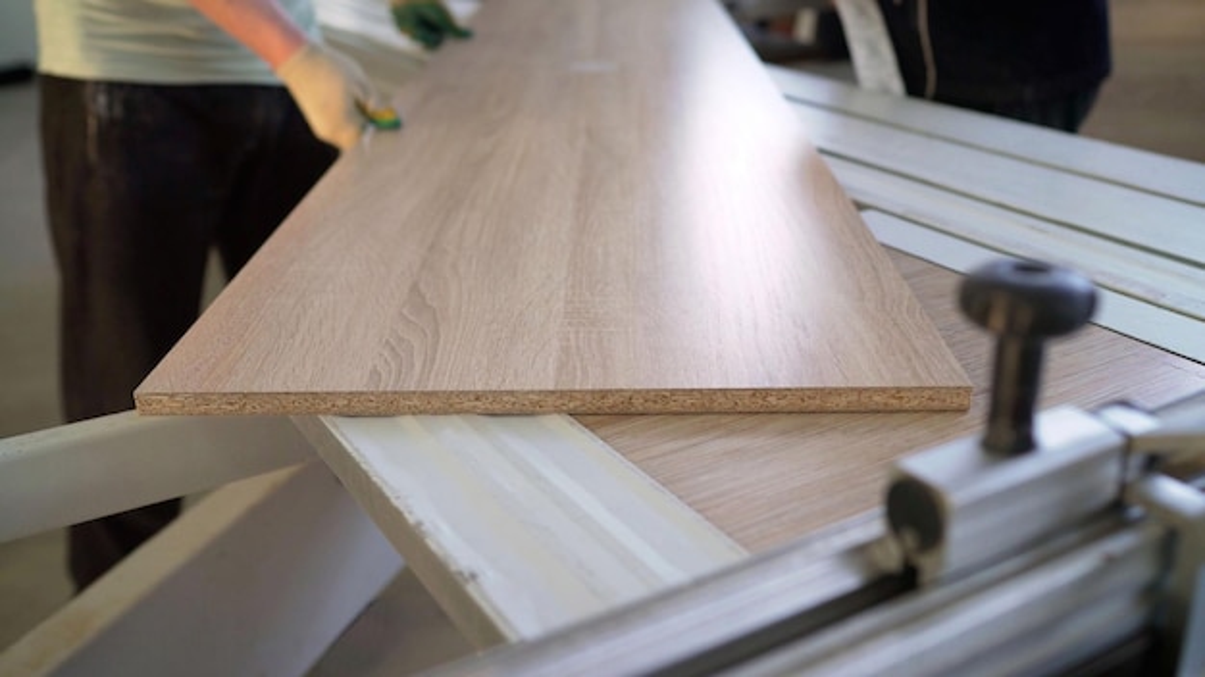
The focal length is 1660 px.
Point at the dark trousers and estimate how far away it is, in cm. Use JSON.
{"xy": [153, 237], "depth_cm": 252.8}
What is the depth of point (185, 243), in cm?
257.8
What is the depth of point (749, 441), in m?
1.582
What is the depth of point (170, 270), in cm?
256.0
